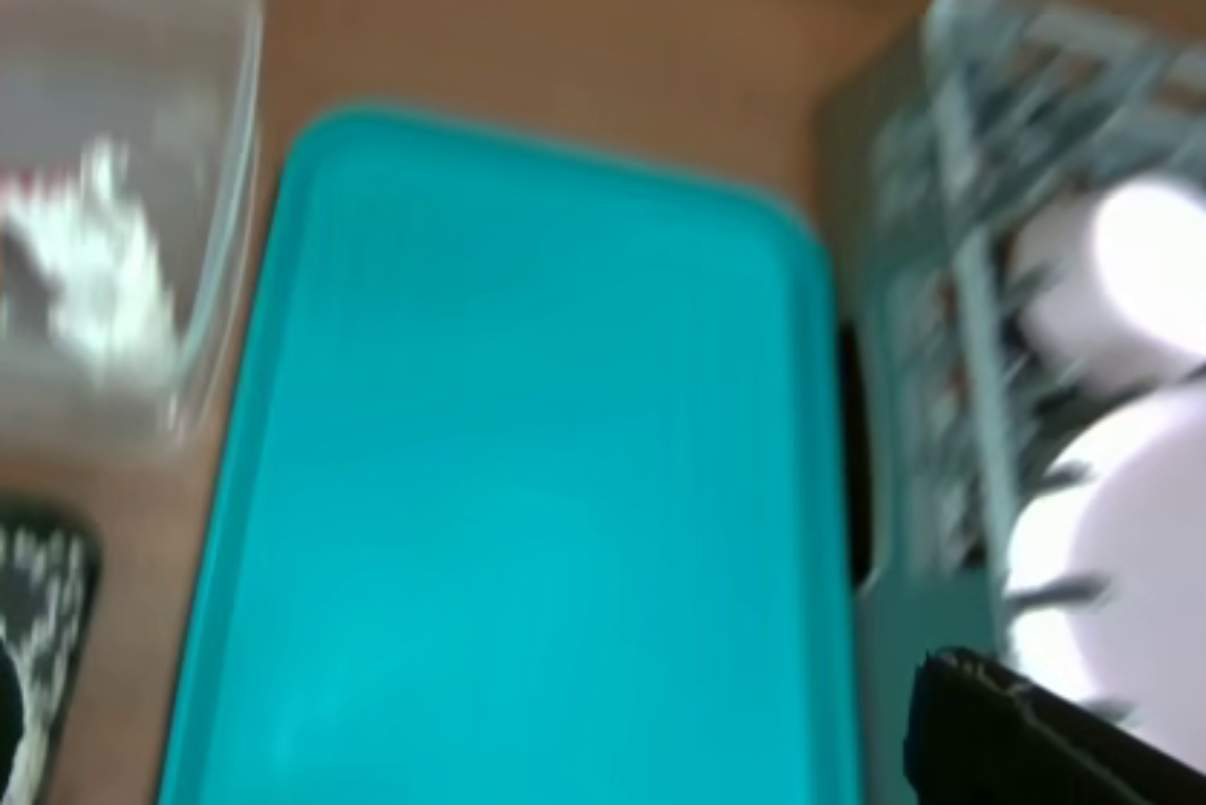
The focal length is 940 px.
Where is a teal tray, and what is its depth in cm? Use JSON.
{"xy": [517, 667], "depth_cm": 41.8}
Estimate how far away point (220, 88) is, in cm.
46.3
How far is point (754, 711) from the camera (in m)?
0.44
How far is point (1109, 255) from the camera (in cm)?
48.0
